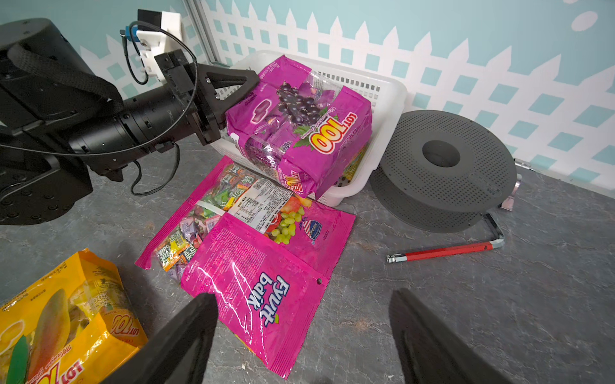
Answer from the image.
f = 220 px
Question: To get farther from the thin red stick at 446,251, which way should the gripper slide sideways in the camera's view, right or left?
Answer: left

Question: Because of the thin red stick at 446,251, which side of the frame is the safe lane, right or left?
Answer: left

